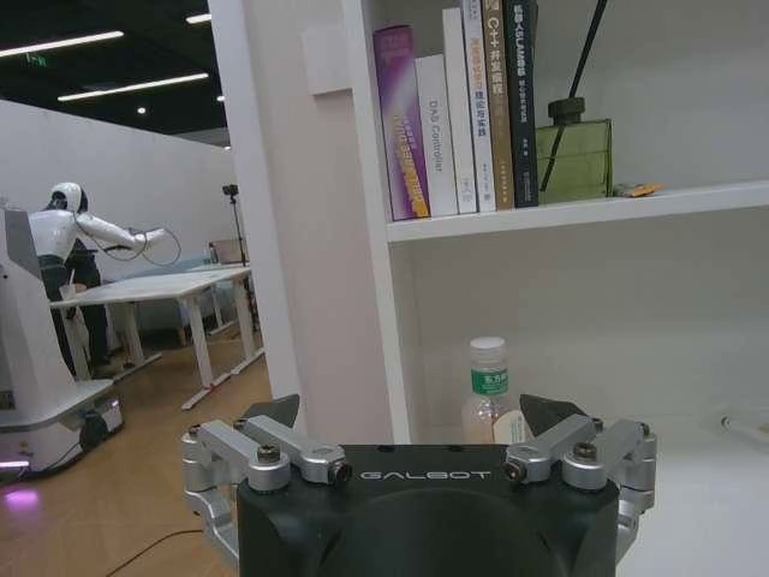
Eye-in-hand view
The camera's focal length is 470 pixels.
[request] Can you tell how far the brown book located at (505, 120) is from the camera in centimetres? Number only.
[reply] 49.7
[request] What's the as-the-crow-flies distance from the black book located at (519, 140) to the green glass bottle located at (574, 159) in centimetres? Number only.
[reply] 9.8
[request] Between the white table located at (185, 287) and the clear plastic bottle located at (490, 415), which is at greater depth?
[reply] white table
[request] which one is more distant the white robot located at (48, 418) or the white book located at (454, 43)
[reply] white robot
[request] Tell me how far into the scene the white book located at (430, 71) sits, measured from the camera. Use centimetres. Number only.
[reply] 50.1
